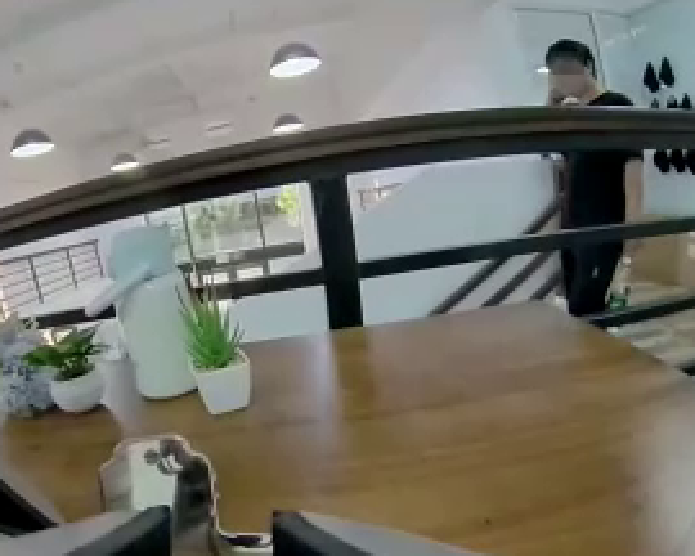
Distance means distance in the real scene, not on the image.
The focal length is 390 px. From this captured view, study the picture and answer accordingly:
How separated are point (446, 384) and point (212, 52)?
5.217 metres

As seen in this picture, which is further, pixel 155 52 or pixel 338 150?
pixel 155 52

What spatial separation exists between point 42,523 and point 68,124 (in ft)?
19.645

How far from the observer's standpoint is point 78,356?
1.112ft

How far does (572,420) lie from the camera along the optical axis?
0.927ft

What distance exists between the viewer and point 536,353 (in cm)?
40.2

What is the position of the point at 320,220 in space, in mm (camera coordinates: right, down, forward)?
(-43, -96, 649)

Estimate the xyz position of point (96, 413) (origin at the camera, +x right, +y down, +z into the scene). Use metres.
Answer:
(-0.258, 0.142, 0.332)

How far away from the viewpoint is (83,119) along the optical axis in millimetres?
4359

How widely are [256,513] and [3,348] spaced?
37.1cm

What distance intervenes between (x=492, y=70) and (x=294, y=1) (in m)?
2.396

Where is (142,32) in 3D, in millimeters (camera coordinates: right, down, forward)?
(-2095, -2887, 3641)

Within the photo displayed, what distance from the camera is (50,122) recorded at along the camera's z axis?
13.711 feet

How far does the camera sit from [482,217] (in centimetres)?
234.9

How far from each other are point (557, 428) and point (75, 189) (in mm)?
734

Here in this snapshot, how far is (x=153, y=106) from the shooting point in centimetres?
465.5

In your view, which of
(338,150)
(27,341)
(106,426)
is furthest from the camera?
(338,150)

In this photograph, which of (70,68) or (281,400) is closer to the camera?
(281,400)

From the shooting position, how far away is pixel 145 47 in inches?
152.96

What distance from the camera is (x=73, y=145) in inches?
179.37

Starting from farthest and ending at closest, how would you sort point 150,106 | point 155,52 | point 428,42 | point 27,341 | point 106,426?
point 150,106
point 155,52
point 428,42
point 27,341
point 106,426

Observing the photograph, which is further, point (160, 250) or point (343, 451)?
point (160, 250)

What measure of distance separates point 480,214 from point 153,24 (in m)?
3.925
